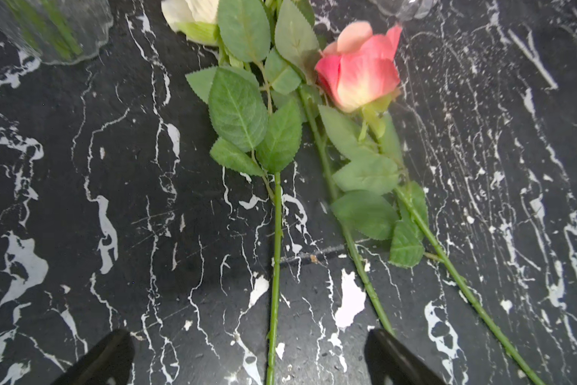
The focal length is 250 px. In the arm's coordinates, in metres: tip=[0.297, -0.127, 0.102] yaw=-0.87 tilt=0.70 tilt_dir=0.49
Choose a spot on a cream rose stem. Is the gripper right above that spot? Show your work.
Cream rose stem: pixel (320, 143)
Where the gripper would land: (229, 302)
Offset right in the picture: about 0.075 m
Offset up in the picture: about 0.120 m
Picture right, in the arm's axes = (cos(yaw), sin(yaw)) = (cos(-0.87), sin(-0.87)) = (0.645, -0.764)
Picture up, in the arm's axes = (-sin(yaw), cos(yaw)) = (0.764, 0.645)
Move = offset right * picture right + offset up * picture up = 0.075 * (0.645, -0.764) + 0.120 * (0.764, 0.645) = (0.140, 0.020) m
New position = tip + move = (0.297, -0.127) + (0.140, 0.020) = (0.437, -0.107) m
Length of the move = sqrt(0.140^2 + 0.020^2) = 0.141 m
Lined up (within 0.02 m)? 0.141 >= 0.02, so no
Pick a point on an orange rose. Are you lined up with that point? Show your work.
Orange rose: pixel (355, 67)
Where the gripper would land: (229, 302)
Offset right in the picture: about 0.087 m
Offset up in the picture: about 0.158 m
Picture right, in the arm's axes = (cos(yaw), sin(yaw)) = (cos(-0.87), sin(-0.87)) = (0.645, -0.764)
Picture up, in the arm's axes = (-sin(yaw), cos(yaw)) = (0.764, 0.645)
Move = offset right * picture right + offset up * picture up = 0.087 * (0.645, -0.764) + 0.158 * (0.764, 0.645) = (0.177, 0.035) m
New position = tip + move = (0.297, -0.127) + (0.177, 0.035) = (0.474, -0.092) m
Length of the move = sqrt(0.177^2 + 0.035^2) = 0.180 m
Lined up (within 0.02 m)? 0.180 >= 0.02, so no
